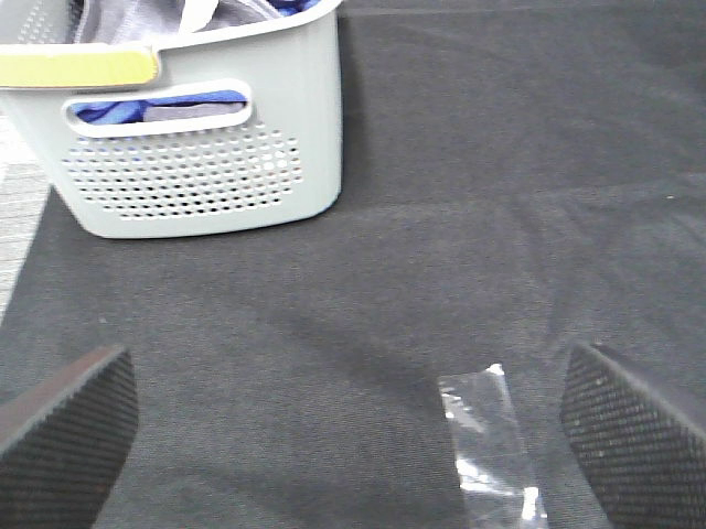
To be level with the basket near x=200, y=165, the gripper must still advance 30.4 centimeters.
The arm's lateral step to align the jaws with the basket near x=200, y=165 is 10.9 centimeters left.
